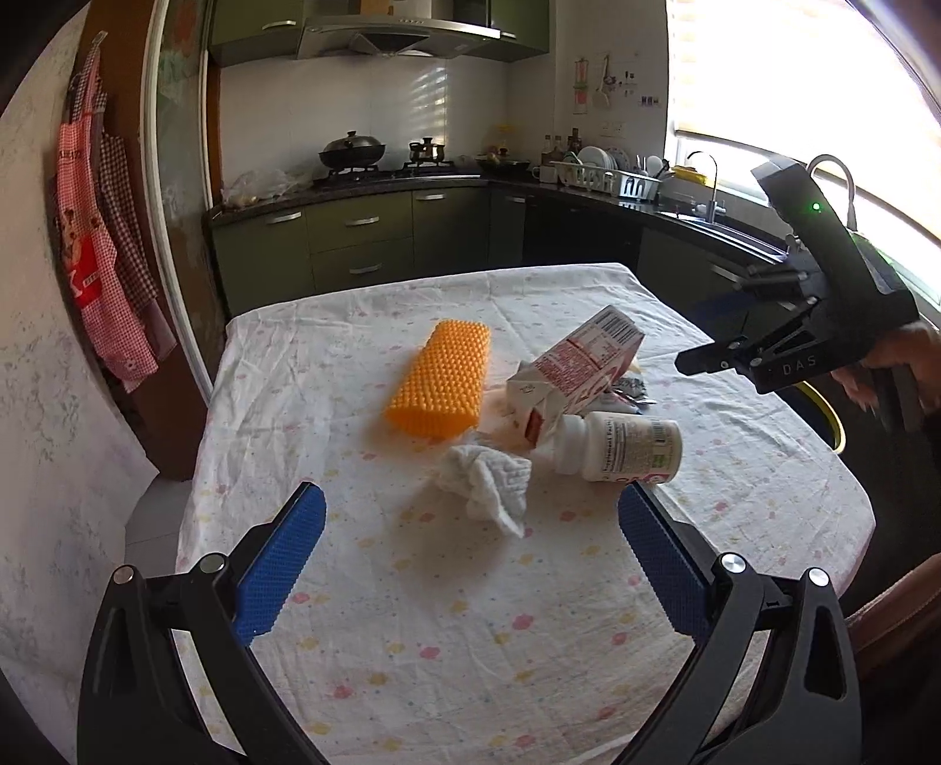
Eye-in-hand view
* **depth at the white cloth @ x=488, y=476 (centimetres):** 18.9
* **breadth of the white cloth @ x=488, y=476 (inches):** 2.1
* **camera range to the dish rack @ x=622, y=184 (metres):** 1.170
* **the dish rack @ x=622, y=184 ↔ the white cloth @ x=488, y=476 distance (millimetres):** 1432
